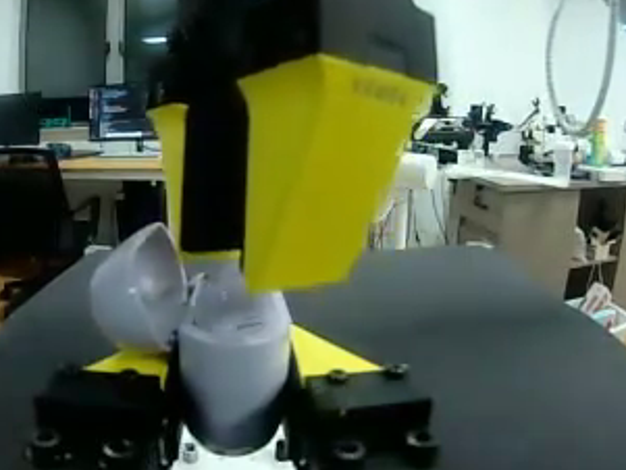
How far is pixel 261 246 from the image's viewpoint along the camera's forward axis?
0.216 ft

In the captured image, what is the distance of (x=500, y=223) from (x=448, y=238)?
40.1 centimetres

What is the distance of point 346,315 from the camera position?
0.501m

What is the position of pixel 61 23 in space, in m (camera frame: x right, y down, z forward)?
(-1.828, -1.533, 2.557)

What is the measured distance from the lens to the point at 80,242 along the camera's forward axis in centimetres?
177.4

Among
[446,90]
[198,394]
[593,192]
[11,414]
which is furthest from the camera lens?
[446,90]

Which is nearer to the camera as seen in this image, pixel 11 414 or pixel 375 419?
pixel 375 419

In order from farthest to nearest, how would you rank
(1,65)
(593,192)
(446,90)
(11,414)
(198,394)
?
(1,65)
(446,90)
(593,192)
(11,414)
(198,394)

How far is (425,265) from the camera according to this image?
0.662 meters

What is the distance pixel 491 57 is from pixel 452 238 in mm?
1455

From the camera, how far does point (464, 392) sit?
13.64 inches

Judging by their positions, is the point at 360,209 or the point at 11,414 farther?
the point at 11,414

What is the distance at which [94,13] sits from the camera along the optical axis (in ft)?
8.440

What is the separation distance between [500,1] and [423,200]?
1.453 metres

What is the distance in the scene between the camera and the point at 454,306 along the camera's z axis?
512 millimetres

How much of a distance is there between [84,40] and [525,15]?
10.370ft

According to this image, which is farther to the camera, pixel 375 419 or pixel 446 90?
pixel 446 90

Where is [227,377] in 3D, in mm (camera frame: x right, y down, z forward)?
(-15, 28, 80)

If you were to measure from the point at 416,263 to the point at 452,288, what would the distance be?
112 mm

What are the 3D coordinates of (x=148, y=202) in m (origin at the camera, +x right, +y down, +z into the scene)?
(-0.849, -0.157, 2.157)

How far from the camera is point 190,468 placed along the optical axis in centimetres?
24.8

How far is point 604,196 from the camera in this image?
1.584 metres

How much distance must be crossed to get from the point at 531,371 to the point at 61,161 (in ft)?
7.975
